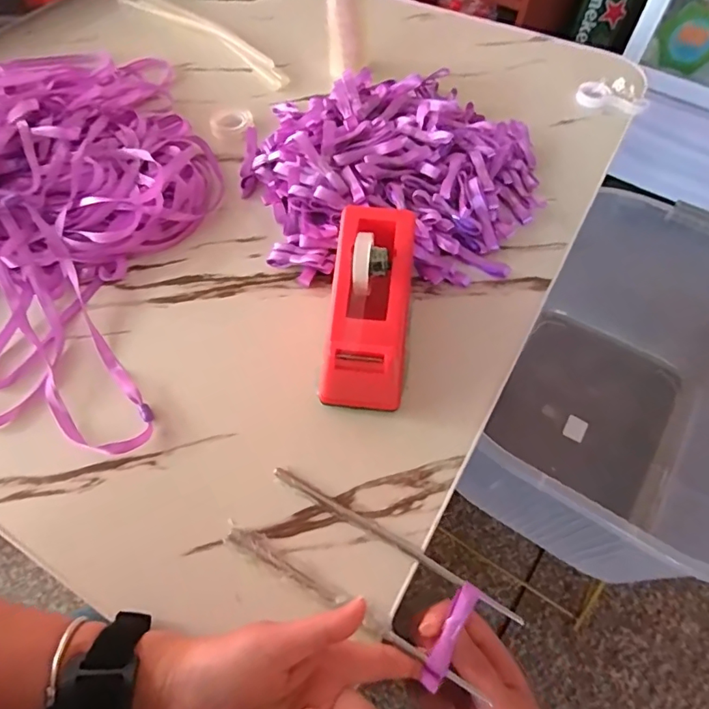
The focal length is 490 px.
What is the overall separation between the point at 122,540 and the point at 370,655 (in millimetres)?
176

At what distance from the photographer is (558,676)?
2.973 ft

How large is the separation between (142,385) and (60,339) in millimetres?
88

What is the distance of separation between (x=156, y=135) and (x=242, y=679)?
0.50 metres

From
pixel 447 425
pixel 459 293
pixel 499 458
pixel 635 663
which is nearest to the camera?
pixel 447 425

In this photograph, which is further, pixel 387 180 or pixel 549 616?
pixel 549 616

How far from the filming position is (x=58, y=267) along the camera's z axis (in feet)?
1.42

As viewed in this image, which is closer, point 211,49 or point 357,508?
point 357,508

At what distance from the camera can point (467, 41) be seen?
0.66m

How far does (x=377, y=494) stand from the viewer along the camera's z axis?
0.34m

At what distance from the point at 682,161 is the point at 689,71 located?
0.23 meters

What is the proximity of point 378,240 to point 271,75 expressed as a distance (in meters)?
0.37

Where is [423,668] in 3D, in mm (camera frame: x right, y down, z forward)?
(40, 183, 282)

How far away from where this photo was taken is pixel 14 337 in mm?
400

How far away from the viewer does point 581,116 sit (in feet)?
1.86

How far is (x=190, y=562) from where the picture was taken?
31.3 cm

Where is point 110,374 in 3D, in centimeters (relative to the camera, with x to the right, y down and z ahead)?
(-19.2, 1.6, 37.9)

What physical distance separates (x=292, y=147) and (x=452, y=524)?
2.822ft

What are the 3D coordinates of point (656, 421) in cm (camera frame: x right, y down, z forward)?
(51.4, 11.4, 83.0)

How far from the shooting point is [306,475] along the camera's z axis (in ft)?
1.13

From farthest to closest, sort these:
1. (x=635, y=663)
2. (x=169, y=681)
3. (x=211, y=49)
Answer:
(x=635, y=663)
(x=211, y=49)
(x=169, y=681)

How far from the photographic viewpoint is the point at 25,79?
52.3cm

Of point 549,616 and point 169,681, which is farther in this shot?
point 549,616
